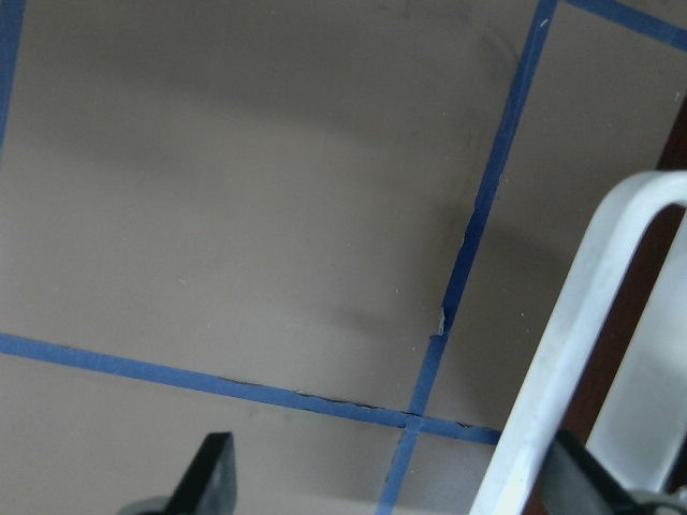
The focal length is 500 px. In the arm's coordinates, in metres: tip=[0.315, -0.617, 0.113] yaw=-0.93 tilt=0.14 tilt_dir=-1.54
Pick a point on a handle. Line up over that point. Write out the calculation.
Handle: pixel (585, 310)
Going straight down, the gripper lands at: (343, 328)
Gap right in the image ≈ 0.058 m
Gap up in the image ≈ 0.044 m
Image right, in the arm's axes = (cos(yaw), sin(yaw)) = (cos(-0.93), sin(-0.93)) = (0.598, -0.802)
Image up, in the arm's axes = (-sin(yaw), cos(yaw)) = (0.802, 0.598)
Move = gap right × image right + gap up × image up = 0.058 × (0.598, -0.802) + 0.044 × (0.802, 0.598) = (0.070, -0.020) m
Target = tip + move = (0.315, -0.617) + (0.070, -0.020) = (0.385, -0.637) m
Length of the move = √(0.070² + (-0.020)²) = 0.073 m
Lined up already (within 0.02 m)? 0.073 ≥ 0.02, so no
